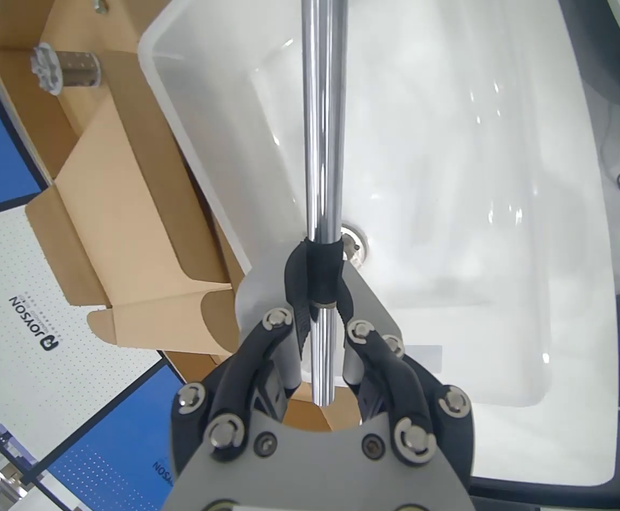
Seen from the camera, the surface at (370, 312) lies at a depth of 102mm.
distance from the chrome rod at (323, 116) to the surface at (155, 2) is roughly 274mm
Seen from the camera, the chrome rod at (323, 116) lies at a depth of 101mm.
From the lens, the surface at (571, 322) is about 212mm away.
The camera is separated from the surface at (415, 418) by 62mm.
